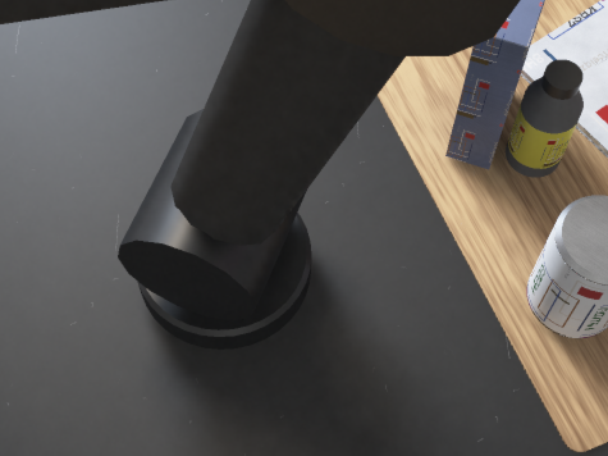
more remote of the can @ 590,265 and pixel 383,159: pixel 383,159
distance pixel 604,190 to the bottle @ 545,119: 11 centimetres
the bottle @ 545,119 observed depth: 81 centimetres
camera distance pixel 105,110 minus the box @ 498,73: 14 centimetres
